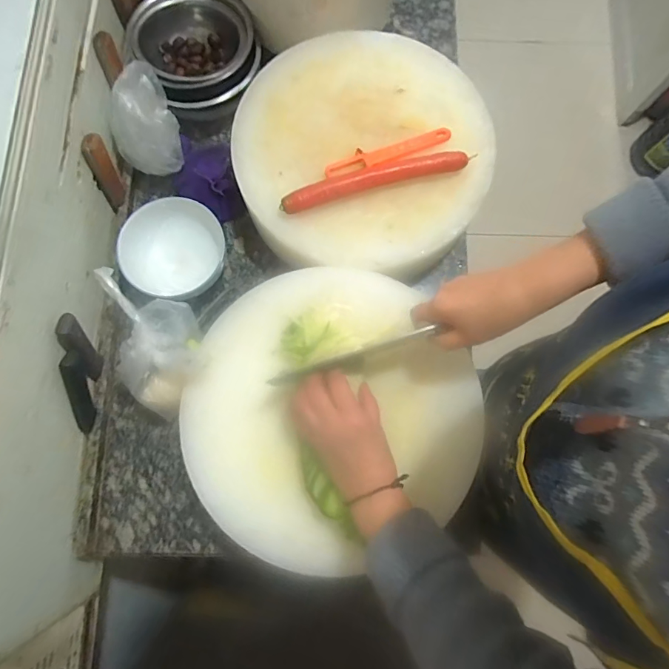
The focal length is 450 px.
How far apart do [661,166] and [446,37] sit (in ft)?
3.707

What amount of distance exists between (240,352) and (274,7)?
0.526m

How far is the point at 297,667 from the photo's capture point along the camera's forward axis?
72.3 cm

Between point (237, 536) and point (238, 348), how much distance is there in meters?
0.224

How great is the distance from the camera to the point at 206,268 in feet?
2.227

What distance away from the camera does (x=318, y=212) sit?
1.996ft

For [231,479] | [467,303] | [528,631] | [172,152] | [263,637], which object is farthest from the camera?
[263,637]

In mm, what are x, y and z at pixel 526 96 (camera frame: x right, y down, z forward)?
(736, -913, 1699)

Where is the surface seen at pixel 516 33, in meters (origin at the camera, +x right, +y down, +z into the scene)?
(0.682, -1.129, 1.660)

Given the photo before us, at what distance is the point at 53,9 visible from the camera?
0.526 metres

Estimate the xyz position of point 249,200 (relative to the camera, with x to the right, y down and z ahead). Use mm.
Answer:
(-118, -185, 616)

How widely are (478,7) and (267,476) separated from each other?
6.234 ft

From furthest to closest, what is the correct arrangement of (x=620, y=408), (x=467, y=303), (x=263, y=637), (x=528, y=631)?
(x=263, y=637) → (x=467, y=303) → (x=528, y=631) → (x=620, y=408)

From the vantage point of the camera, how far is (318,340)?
550 millimetres

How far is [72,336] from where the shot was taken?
547mm

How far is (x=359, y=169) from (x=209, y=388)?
0.351 metres

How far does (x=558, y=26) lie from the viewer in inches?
65.21

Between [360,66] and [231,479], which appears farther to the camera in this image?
[360,66]

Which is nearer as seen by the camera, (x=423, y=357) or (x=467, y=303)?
(x=467, y=303)

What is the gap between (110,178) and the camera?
2.115ft

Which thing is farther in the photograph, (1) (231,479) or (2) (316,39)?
(2) (316,39)

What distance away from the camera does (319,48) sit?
25.85 inches

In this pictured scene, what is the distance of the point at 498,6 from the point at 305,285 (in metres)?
1.739
